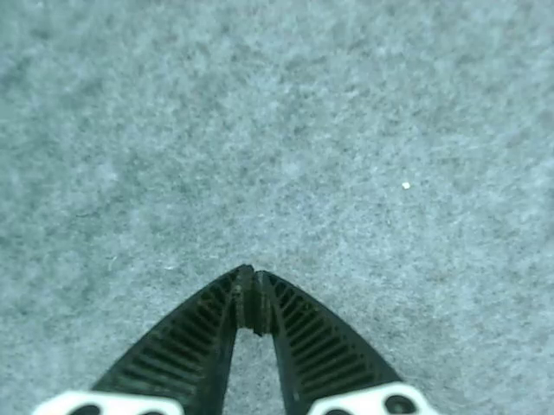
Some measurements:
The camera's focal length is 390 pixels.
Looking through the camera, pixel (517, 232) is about 5.1 inches away.
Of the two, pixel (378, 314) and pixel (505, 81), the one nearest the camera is pixel (505, 81).
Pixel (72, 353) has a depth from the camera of 5.7 inches.
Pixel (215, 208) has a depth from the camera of 5.0 inches.
